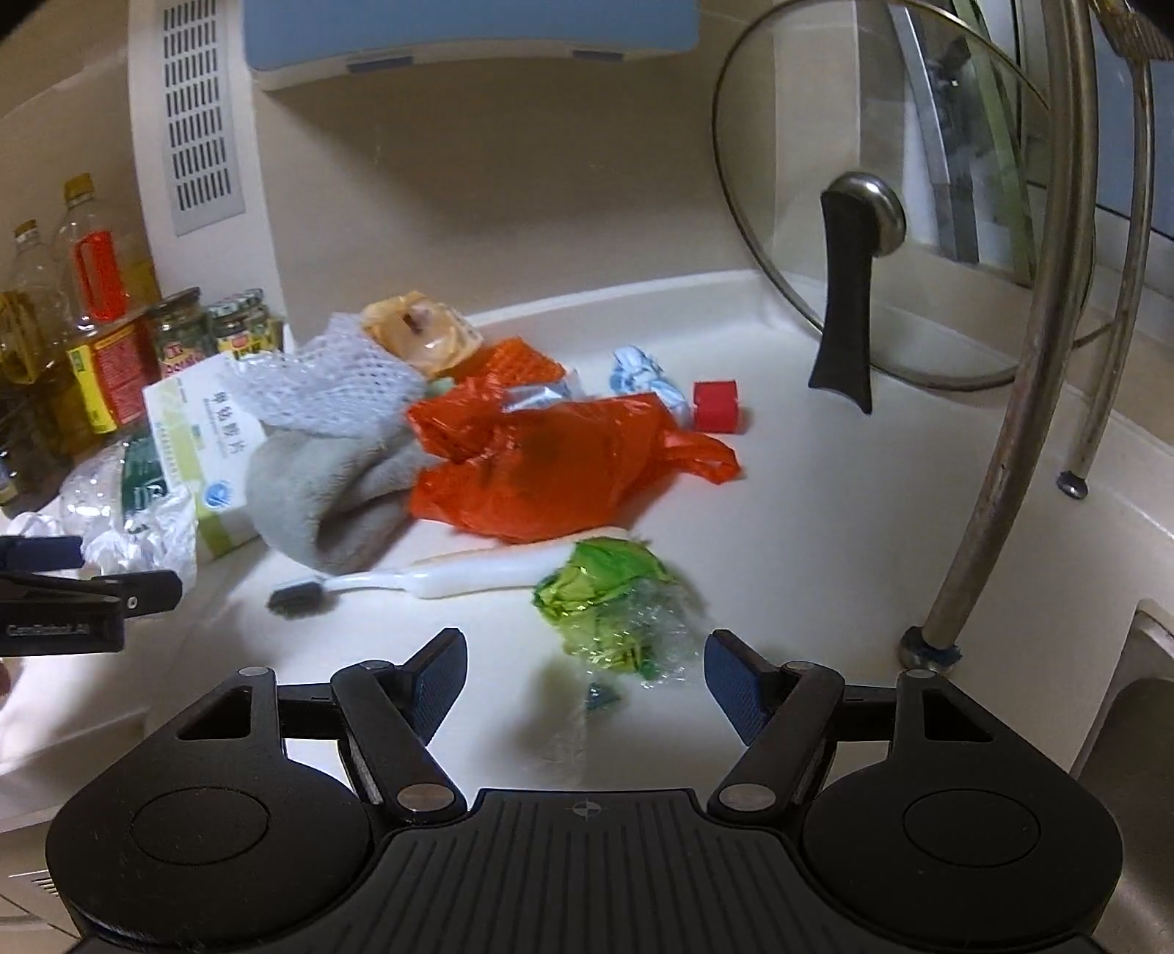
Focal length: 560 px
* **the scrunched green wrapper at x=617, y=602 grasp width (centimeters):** 6
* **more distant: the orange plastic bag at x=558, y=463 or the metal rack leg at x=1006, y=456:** orange plastic bag
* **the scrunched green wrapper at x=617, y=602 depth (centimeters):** 20
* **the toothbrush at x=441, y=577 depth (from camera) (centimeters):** 25
